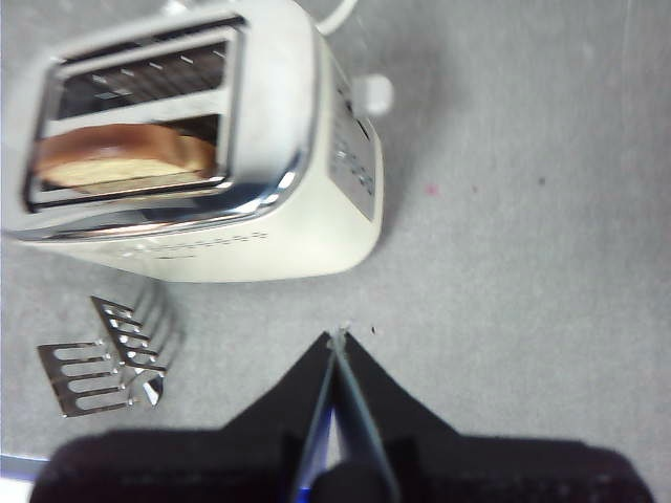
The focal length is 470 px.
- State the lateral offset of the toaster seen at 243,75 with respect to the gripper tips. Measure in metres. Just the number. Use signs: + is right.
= -0.058
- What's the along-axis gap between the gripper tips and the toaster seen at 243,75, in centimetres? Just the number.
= 18.2
